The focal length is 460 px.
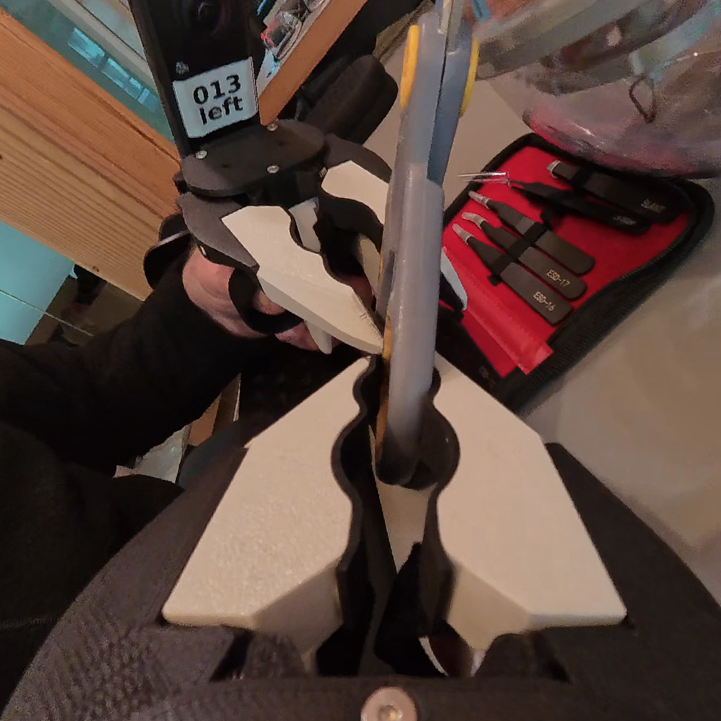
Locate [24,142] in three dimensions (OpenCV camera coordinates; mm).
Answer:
(-397, -256, 616)

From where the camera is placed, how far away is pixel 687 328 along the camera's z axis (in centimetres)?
16.6

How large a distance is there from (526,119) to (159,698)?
19.0 cm

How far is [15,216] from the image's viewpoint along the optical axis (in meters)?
0.677

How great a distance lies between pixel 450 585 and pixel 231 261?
167 mm

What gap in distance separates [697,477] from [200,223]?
0.218 metres

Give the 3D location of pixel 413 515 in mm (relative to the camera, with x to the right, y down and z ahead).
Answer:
(27, 77, 220)

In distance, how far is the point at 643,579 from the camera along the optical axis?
2.46 inches

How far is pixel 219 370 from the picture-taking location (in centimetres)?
38.6

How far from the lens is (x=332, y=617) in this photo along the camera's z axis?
70 millimetres

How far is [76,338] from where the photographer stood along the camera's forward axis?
283.9 centimetres

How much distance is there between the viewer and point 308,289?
0.602 ft

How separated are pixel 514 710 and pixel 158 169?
2.580 ft

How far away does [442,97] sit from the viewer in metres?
0.120

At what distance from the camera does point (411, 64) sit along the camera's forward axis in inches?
4.68

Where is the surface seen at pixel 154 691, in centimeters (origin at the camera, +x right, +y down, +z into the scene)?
(-2.4, 3.9, 5.4)
